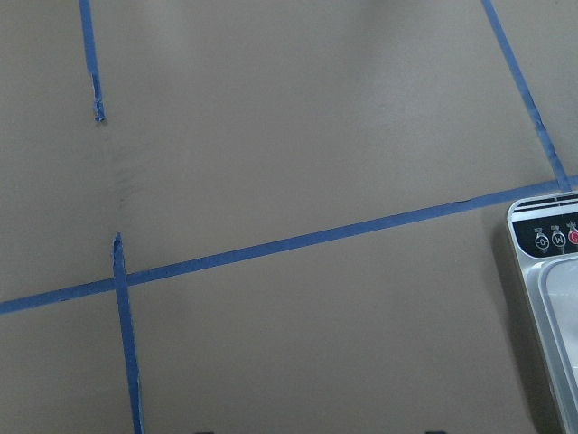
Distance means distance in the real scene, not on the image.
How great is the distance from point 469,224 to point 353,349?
14.9 cm

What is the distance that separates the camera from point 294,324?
0.35 metres

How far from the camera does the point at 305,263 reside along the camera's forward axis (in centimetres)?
35.9

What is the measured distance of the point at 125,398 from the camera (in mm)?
330

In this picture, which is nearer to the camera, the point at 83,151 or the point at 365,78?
the point at 83,151

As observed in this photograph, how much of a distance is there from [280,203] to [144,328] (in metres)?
0.15

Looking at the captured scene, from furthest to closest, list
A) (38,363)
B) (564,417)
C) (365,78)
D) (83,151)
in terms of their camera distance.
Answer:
(365,78)
(83,151)
(38,363)
(564,417)

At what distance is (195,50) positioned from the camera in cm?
40.8

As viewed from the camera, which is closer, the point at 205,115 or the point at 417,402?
the point at 417,402

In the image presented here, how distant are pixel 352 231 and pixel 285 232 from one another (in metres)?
0.06

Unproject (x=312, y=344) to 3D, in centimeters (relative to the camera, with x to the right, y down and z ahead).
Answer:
(1.9, 10.2, 34.3)

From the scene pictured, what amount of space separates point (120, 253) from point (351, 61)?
0.28 metres

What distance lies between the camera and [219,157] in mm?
382

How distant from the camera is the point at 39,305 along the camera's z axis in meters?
0.35

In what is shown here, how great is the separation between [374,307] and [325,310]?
0.04 meters

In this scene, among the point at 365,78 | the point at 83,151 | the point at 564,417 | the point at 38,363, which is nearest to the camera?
the point at 564,417

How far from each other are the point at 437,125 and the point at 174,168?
0.25 meters

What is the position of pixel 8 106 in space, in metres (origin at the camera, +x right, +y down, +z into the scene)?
(-0.262, -0.105, 0.389)

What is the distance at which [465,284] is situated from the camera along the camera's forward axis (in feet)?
1.17

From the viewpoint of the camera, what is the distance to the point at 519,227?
34.8 cm

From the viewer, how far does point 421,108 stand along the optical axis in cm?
39.8

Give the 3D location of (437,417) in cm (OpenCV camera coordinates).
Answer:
(11.7, 15.6, 33.1)
